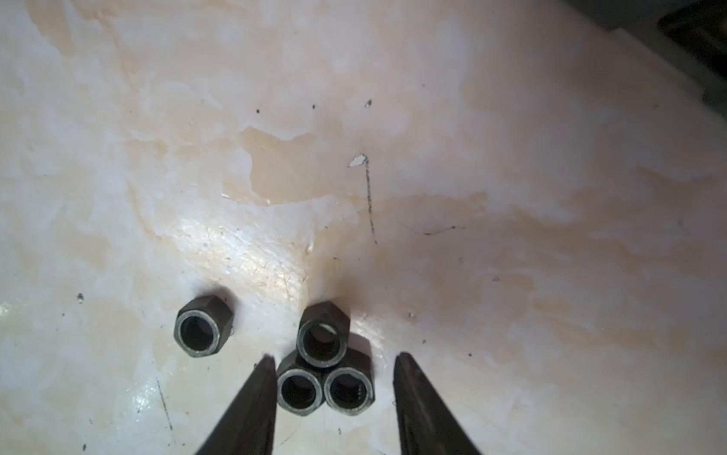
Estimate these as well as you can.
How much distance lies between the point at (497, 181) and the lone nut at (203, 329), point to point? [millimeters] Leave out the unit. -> 135
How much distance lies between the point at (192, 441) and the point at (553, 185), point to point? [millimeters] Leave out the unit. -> 196
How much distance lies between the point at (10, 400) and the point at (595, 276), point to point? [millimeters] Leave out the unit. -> 283
